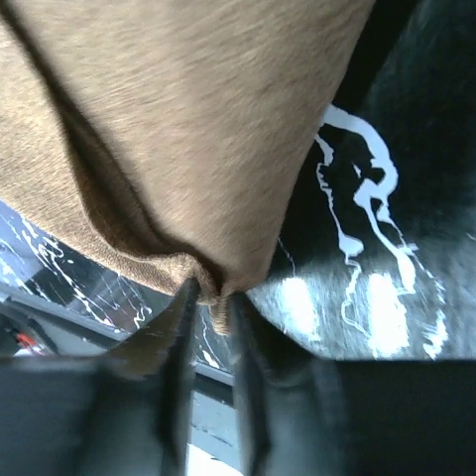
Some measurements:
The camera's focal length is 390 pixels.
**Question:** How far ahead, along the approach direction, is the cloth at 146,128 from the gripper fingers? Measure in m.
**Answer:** 0.020 m

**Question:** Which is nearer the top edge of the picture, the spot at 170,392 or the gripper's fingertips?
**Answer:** The gripper's fingertips

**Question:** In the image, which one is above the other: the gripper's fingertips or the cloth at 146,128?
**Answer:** The cloth at 146,128

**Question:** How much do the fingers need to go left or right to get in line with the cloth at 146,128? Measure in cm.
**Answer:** Left 1.9 cm

